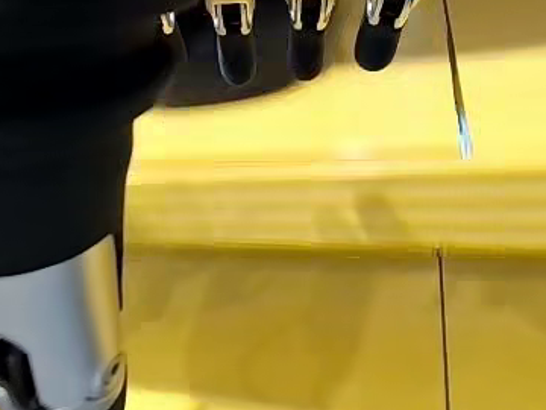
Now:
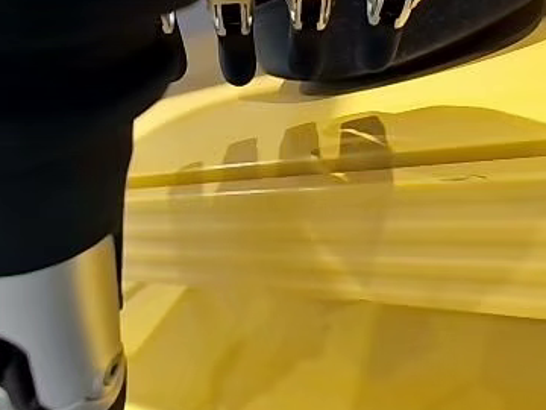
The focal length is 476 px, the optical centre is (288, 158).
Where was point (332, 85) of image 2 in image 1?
[177, 96]
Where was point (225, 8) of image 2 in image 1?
on the gripper
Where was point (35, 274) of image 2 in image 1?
on the gripper
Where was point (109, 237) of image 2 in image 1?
on the gripper
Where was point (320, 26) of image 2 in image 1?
on the gripper
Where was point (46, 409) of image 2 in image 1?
on the gripper
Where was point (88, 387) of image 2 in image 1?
on the gripper
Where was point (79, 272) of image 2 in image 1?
on the gripper
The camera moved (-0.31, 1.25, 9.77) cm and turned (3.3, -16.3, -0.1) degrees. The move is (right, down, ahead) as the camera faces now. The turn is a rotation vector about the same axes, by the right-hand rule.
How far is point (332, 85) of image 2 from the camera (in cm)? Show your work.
Same point in image 1: (177, 96)
Lens distortion: small
Corrected for the turn = (177, 96) rotated by (-3.3, 16.3, 0.1) degrees = (315, 125)
Parallax in y = 125 - 85 = 40 px
Pixels from centre = 125 - 158 = -33 px
Depth = (focal length × move down - pixels from centre × move ahead) / parallax = (476 × 1.25 - (-33) × 9.77) / 40 = (595 - (-322.41)) / 40 = 917.41 / 40 = 22.9 cm
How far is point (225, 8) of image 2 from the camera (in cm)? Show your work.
Same point in image 1: it moves with the camera, so can't triangulate
Estimated depth ≈ 16.2 cm
